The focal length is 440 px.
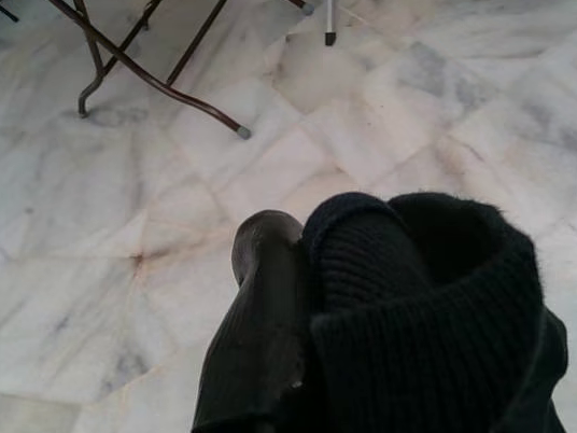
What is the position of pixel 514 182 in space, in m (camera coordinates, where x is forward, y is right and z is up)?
(0.756, 0.396, 0.059)

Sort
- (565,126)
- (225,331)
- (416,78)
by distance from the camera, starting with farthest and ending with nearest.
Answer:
(416,78), (565,126), (225,331)

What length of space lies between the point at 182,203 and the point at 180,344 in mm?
317

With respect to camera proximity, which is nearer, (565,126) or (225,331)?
(225,331)

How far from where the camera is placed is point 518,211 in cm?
73.0

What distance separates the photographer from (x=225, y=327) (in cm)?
6.6

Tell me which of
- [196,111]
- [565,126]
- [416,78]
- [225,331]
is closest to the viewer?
[225,331]

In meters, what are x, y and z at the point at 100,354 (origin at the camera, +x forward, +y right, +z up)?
(0.864, -0.370, -0.273)

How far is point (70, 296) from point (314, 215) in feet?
3.36

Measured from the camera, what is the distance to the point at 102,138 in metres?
1.19

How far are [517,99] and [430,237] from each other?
89.6 cm

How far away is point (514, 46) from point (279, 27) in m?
0.58

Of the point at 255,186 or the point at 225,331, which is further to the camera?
the point at 255,186

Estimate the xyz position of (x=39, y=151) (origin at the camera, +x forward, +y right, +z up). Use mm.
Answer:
(1259, -710, 185)

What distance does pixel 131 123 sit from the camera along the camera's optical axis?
1.18 meters

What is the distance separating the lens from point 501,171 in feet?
2.54

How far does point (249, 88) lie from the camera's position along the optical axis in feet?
3.58

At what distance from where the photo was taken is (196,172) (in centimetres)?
101.2

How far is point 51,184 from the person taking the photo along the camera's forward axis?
3.836ft

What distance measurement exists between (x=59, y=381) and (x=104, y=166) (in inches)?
20.68

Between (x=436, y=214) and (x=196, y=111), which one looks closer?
(x=436, y=214)

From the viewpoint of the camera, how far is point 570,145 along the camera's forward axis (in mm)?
756

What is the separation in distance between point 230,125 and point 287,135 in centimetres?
13.3
